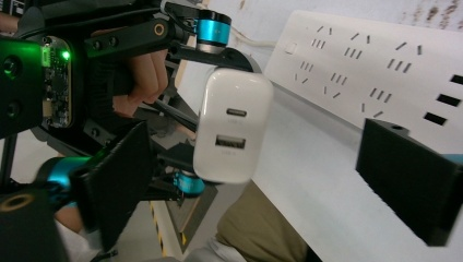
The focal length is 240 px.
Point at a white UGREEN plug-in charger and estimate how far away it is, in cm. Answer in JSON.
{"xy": [238, 94], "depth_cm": 10.7}
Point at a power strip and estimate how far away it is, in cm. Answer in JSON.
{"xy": [374, 69], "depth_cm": 19.7}
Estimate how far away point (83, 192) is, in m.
0.060
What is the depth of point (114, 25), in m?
0.124
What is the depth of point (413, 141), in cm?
7.6
